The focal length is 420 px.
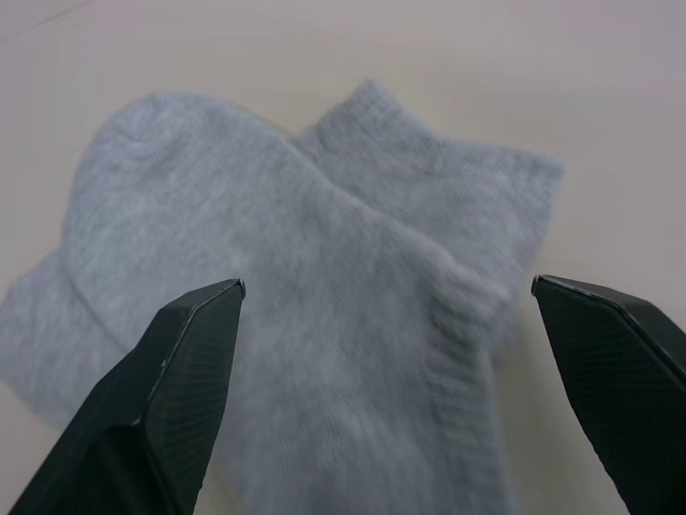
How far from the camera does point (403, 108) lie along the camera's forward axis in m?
0.138

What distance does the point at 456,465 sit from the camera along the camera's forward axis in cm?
8.6

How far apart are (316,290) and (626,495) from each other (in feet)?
0.252

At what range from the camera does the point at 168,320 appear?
0.071 meters

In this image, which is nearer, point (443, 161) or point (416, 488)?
point (416, 488)

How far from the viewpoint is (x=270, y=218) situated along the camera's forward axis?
0.424ft

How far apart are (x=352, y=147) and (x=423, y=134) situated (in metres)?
0.023

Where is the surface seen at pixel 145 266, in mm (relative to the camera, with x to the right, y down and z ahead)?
(-56, 3, 120)

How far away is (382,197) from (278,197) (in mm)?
32

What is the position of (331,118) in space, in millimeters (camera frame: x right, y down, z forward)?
(-4, -47, 144)

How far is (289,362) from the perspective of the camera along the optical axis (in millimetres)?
107

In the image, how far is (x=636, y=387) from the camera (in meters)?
0.066

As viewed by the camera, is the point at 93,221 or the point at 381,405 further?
the point at 93,221

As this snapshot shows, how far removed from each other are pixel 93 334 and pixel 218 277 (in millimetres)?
41

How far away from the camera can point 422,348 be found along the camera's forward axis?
96mm

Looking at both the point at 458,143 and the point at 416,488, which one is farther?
the point at 458,143

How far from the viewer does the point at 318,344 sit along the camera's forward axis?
10.6 centimetres
